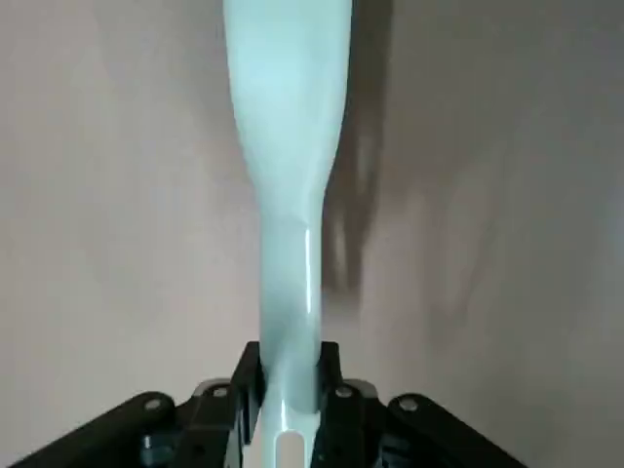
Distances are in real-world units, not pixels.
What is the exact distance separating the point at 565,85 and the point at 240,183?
0.514 ft

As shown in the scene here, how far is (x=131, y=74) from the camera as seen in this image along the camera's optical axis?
17.9 cm

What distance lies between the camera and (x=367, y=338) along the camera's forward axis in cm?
22.9

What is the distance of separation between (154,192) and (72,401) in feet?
0.611

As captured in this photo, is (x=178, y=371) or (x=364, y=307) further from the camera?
(x=178, y=371)

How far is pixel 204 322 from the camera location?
23.6cm

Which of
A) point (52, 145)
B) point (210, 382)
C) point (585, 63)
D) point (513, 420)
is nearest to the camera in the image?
point (210, 382)

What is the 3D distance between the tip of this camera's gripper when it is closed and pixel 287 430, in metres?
0.030

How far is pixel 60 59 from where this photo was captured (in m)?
0.179

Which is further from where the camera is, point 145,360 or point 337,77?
point 145,360

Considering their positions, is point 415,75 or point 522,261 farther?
point 522,261

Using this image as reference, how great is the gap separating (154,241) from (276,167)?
4.32 inches

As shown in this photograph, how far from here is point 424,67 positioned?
0.166 metres

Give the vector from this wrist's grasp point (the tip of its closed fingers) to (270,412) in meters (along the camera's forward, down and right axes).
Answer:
(0.000, 0.021, -0.010)

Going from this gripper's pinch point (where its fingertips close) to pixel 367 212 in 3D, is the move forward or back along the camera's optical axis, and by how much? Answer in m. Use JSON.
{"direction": "forward", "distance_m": 0.040}

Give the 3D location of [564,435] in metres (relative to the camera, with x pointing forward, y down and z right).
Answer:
(0.247, 0.129, 0.165)

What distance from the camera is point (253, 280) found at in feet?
0.723

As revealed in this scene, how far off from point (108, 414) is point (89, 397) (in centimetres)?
21.8

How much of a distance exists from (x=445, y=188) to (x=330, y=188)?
57 millimetres

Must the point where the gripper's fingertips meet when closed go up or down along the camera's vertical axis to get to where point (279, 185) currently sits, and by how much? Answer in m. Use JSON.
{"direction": "up", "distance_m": 0.071}

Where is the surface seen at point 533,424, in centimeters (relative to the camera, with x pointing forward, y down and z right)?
(24.5, 12.1, 14.4)

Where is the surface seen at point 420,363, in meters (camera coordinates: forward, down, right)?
(0.233, 0.077, 0.066)

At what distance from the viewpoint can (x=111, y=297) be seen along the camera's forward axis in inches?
9.25

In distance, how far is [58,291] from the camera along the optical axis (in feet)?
0.775

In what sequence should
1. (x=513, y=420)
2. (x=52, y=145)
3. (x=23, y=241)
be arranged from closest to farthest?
(x=52, y=145) → (x=23, y=241) → (x=513, y=420)

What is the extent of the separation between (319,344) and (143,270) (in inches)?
5.03

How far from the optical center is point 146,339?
24.6cm
